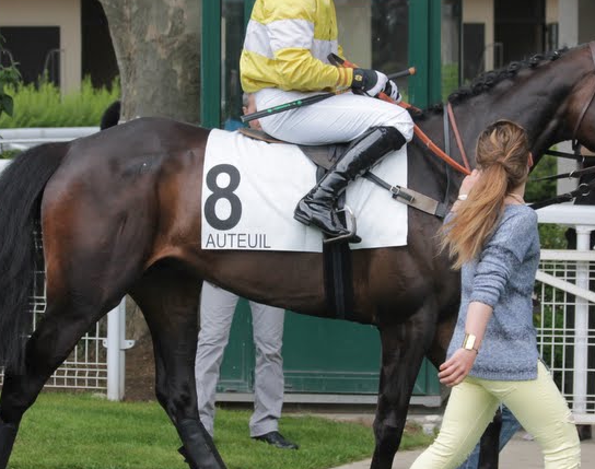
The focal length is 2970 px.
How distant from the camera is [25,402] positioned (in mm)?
11884

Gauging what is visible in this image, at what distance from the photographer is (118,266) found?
38.5 ft

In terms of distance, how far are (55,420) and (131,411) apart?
0.74 meters

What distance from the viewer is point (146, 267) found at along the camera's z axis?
11.9 metres

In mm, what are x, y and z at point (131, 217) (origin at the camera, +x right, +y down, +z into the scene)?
(-655, -69, 11739)

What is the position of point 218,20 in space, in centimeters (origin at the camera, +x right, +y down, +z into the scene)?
(-45, -121, 1677)

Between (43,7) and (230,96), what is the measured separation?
1456 inches

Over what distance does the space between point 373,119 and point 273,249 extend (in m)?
0.68

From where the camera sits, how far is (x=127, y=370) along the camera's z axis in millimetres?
17727

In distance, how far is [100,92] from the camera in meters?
40.2

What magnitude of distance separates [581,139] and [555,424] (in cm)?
262

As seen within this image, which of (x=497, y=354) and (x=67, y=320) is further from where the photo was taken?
(x=67, y=320)

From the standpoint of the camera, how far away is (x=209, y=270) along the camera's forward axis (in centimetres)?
1196

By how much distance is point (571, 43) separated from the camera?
1143 inches

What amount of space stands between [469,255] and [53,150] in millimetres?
2847

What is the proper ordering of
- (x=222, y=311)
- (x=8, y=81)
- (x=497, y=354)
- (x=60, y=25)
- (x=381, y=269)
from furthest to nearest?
(x=60, y=25)
(x=8, y=81)
(x=222, y=311)
(x=381, y=269)
(x=497, y=354)

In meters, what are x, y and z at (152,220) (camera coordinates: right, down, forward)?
(-0.58, -0.06, 11.84)

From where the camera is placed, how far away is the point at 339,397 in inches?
667

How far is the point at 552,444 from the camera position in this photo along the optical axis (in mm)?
9831

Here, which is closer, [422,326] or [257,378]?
[422,326]

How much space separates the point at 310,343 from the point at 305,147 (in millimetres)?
5256

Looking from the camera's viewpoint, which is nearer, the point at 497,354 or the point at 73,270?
the point at 497,354

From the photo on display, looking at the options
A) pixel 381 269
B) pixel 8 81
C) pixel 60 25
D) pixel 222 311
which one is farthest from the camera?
pixel 60 25
